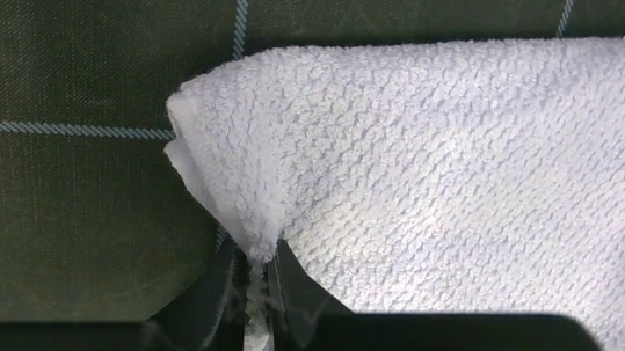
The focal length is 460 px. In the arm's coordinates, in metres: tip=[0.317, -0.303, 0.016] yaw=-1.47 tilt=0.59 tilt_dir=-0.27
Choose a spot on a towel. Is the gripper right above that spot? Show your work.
Towel: at (447, 176)
Going straight down, the gripper lands at: (253, 245)
Offset right in the image: about 0.057 m
Offset up in the image: about 0.025 m
Image right, in the arm's axes = (cos(yaw), sin(yaw)) = (cos(-1.47), sin(-1.47)) = (0.101, -0.995)
Image up, in the arm's axes = (-sin(yaw), cos(yaw)) = (0.995, 0.101)
Move = offset right * image right + offset up * image up = 0.057 * (0.101, -0.995) + 0.025 * (0.995, 0.101) = (0.031, -0.054) m
Goal = tip + move = (0.317, -0.303) + (0.031, -0.054) = (0.348, -0.357) m
Distance to move = sqrt(0.031^2 + (-0.054)^2) = 0.062 m
Lined up (within 0.02 m)? 0.062 >= 0.02, so no
